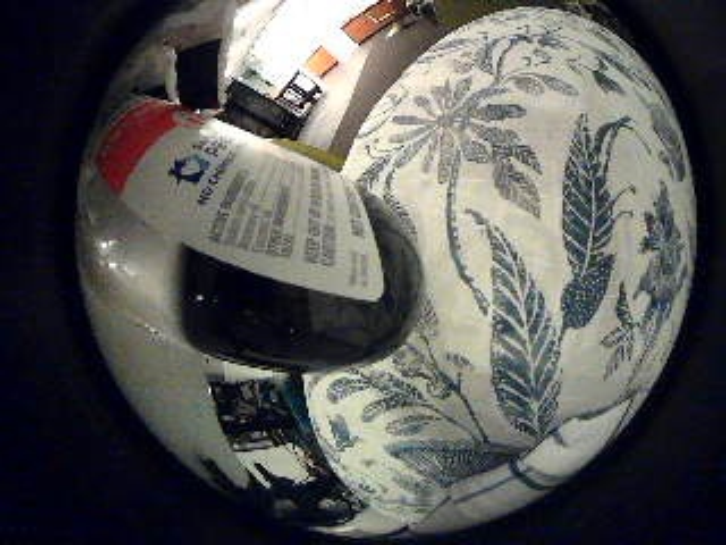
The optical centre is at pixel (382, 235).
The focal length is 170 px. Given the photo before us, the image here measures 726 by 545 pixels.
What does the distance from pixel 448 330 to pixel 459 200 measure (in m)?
0.068

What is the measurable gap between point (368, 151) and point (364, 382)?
184 mm

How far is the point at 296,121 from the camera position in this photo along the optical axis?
108.85 inches

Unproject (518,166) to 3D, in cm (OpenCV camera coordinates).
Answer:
(6.9, -3.2, 7.2)

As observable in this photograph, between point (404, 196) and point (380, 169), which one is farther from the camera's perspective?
point (380, 169)

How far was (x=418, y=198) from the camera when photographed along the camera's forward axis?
0.105 m

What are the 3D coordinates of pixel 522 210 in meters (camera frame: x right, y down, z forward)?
(0.065, -0.009, 0.068)

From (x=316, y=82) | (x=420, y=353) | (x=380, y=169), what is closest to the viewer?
(x=420, y=353)

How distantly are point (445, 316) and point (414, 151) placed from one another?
4.26 inches

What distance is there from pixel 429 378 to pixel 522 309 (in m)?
0.058

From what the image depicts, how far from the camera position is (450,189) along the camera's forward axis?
0.094 metres

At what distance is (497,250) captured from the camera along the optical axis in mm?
71

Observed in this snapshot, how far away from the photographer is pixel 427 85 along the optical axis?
0.125 metres

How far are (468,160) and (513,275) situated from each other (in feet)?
0.222

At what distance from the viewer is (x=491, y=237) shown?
7.5cm

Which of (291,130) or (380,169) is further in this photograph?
(291,130)

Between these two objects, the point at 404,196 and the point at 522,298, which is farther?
the point at 404,196

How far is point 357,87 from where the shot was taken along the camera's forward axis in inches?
72.26

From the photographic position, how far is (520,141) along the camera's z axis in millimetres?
73

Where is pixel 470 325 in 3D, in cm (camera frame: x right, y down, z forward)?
(4.0, 4.6, 6.9)

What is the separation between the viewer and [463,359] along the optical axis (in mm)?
64

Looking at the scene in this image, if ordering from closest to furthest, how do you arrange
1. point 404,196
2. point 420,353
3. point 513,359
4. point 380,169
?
point 513,359 → point 420,353 → point 404,196 → point 380,169

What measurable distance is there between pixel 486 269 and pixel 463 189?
0.145 feet
